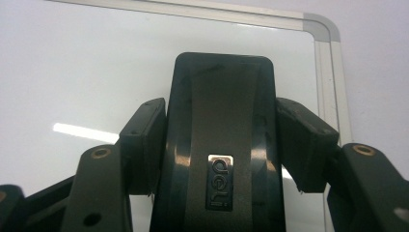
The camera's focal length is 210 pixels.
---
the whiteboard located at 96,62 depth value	142 mm
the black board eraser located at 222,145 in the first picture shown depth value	80 mm
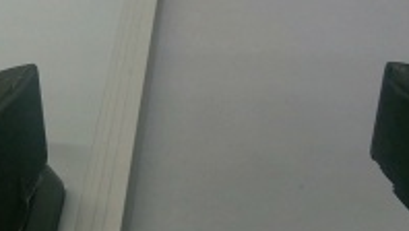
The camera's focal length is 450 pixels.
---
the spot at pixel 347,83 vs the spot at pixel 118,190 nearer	The spot at pixel 118,190
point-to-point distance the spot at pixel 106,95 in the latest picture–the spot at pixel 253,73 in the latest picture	68 mm
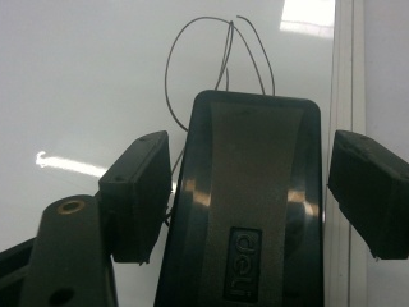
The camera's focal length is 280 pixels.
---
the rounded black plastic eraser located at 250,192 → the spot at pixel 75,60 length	140 mm
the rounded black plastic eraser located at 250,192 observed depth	81 mm
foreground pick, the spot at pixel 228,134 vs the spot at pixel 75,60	The spot at pixel 228,134
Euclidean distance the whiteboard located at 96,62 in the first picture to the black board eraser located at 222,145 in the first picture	112 mm
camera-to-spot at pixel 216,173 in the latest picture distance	84 mm
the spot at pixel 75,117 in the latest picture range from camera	155 mm
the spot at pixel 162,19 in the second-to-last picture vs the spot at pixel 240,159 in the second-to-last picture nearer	The spot at pixel 240,159 in the second-to-last picture
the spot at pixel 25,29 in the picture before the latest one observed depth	216 mm
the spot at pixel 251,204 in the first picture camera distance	71 mm
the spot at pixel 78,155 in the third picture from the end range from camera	119 mm
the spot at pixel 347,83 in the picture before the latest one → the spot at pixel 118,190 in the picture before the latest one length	112 mm
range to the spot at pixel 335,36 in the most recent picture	156 mm
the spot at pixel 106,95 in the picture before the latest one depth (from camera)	192 mm
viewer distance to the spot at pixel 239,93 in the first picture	90 mm
